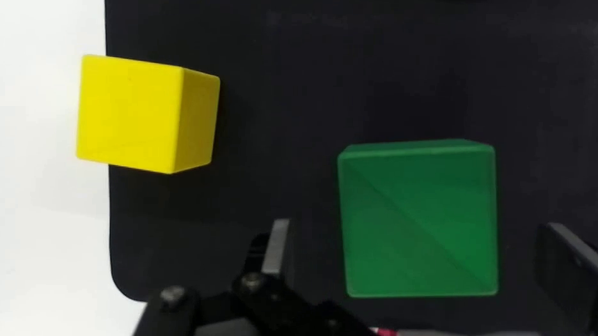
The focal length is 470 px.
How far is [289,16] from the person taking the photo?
0.256 metres

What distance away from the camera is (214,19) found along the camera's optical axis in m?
0.263

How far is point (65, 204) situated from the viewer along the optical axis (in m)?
0.295

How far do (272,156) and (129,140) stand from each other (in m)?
0.076

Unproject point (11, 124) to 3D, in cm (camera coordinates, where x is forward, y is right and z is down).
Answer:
(29.5, -17.2, -2.6)

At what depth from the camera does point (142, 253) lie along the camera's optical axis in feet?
0.945

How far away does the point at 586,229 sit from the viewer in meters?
0.241

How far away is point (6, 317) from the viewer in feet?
1.021

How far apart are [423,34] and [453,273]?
14.2 cm

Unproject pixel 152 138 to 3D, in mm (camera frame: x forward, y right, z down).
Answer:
(221, -67, -13)

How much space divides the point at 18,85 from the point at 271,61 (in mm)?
154

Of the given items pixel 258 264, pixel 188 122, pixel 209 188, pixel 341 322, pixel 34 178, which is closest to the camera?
pixel 341 322

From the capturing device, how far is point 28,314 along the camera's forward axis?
30.8 centimetres

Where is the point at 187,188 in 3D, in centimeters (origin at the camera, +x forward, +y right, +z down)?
(27.7, -6.4, 1.2)

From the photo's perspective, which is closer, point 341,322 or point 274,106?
point 341,322

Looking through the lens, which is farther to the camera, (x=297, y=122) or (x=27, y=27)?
(x=27, y=27)

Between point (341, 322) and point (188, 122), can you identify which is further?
point (188, 122)

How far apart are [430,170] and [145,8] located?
197 mm

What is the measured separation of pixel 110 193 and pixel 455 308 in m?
0.213

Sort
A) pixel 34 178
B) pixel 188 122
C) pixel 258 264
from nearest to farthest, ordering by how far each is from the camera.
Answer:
pixel 258 264, pixel 188 122, pixel 34 178

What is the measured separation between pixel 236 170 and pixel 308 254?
63mm

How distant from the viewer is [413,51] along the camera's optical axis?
0.246m

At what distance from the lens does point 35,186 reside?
0.297 m
